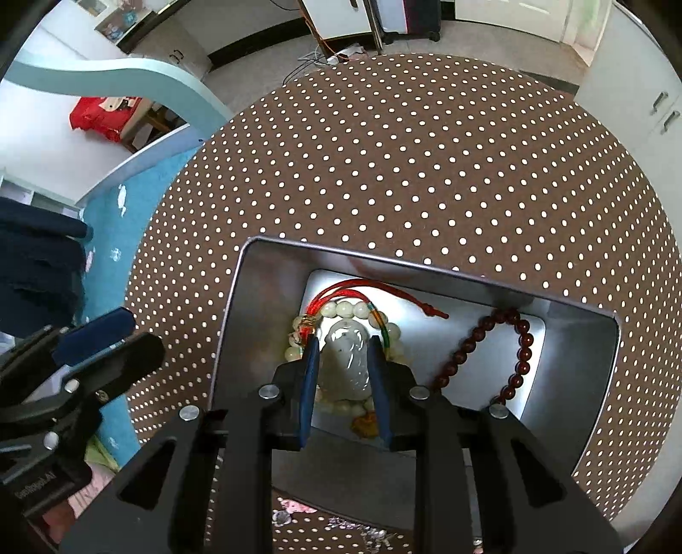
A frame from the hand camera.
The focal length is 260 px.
Q: I'm wondering how far the spot at pixel (275,79) is from the spot at pixel (154,415). Report lengths in inches.
A: 64.8 inches
Q: What's the depth to the spot at pixel (295,281) in inches?
A: 5.3 inches
Q: Next: the spot at pixel (280,83) or the spot at pixel (154,415), which is closer to the camera?
A: the spot at pixel (154,415)
Q: How far away from the viewer does the spot at pixel (275,79) sit in inches?
A: 46.5 inches
Q: Which one is closer to the lens, the spot at pixel (504,347) or the spot at pixel (166,356), in this image?
A: the spot at pixel (504,347)
Q: The spot at pixel (515,188) is less than 10 inches from camera, true?
A: yes
Q: what's the real distance the spot at pixel (295,281) to the spot at pixel (504,347)
Report lengths in inches.
A: 4.7 inches
